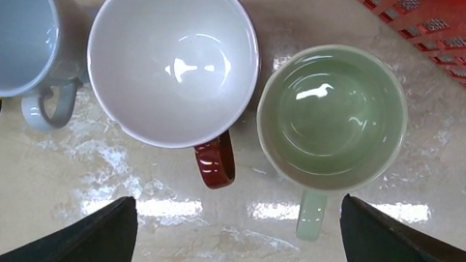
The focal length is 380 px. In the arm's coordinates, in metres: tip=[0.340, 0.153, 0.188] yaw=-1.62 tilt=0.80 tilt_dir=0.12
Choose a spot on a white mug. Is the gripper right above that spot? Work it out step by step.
White mug: pixel (14, 33)
Where the gripper would land: (275, 161)
Offset right in the image ≈ -0.191 m
Offset up in the image ≈ 0.099 m
Image right, in the arm's axes = (cos(yaw), sin(yaw)) = (cos(-1.62), sin(-1.62)) = (-0.049, -0.999)
Image up, in the arm's axes = (-sin(yaw), cos(yaw)) = (0.999, -0.049)
Move = offset right × image right + offset up × image up = -0.191 × (-0.049, -0.999) + 0.099 × (0.999, -0.049) = (0.108, 0.186) m
Goal = tip + move = (0.340, 0.153) + (0.108, 0.186) = (0.448, 0.339) m
Distance to move = √(0.108² + 0.186²) = 0.215 m
Lined up (within 0.02 m)? 0.215 ≥ 0.02, so no
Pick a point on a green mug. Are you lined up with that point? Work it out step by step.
Green mug: pixel (334, 109)
Where the gripper would land: (275, 161)
Offset right in the image ≈ 0.047 m
Offset up in the image ≈ 0.042 m
Image right, in the arm's axes = (cos(yaw), sin(yaw)) = (cos(-1.62), sin(-1.62)) = (-0.049, -0.999)
Image up, in the arm's axes = (-sin(yaw), cos(yaw)) = (0.999, -0.049)
Move = offset right × image right + offset up × image up = 0.047 × (-0.049, -0.999) + 0.042 × (0.999, -0.049) = (0.040, -0.049) m
Goal = tip + move = (0.340, 0.153) + (0.040, -0.049) = (0.380, 0.104) m
Distance to move = √(0.040² + (-0.049)²) = 0.063 m
Lined up (within 0.02 m)? 0.063 ≥ 0.02, so no
